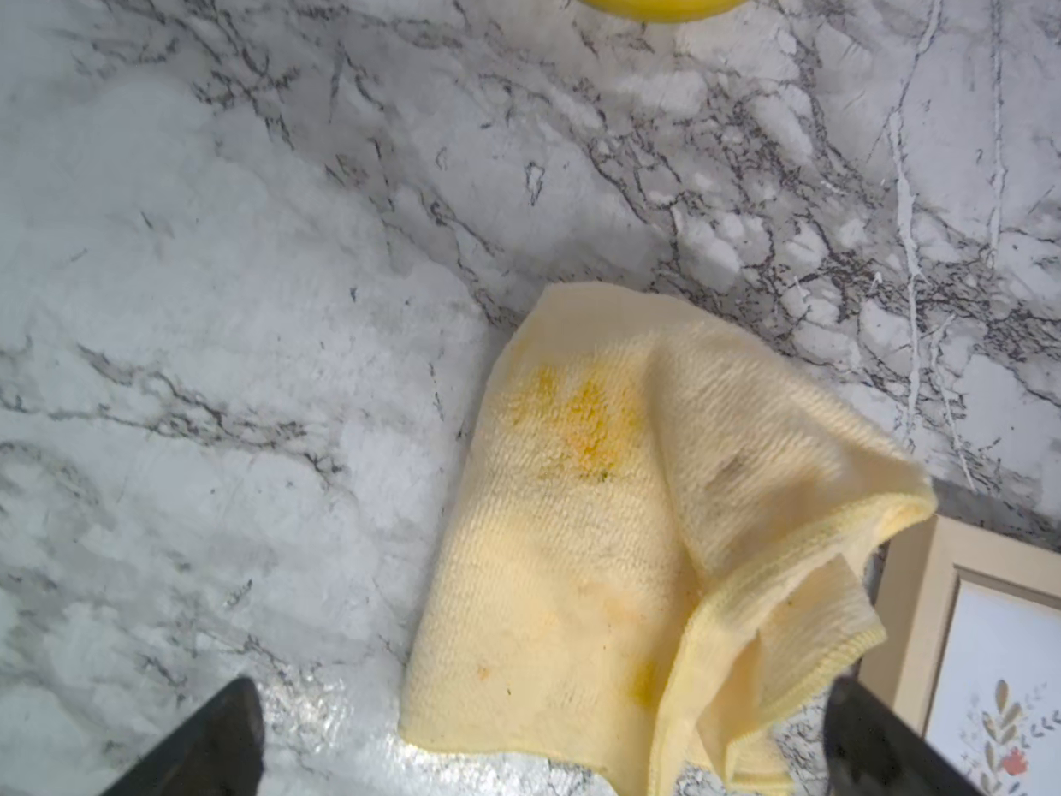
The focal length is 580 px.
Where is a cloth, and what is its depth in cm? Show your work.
Pixel: (625, 536)
Edges: (558, 763), (766, 346)
Size in the image = √((766 − 558)² + (763 − 346)²) = 466 px
Physical size ≈ 15.0 cm
Depth = focal length × physical size / size in the image = 580 × 15.0 / 466 = 18.7 cm
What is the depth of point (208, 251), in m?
0.209
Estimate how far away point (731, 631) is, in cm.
16.4
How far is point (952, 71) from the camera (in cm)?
26.2
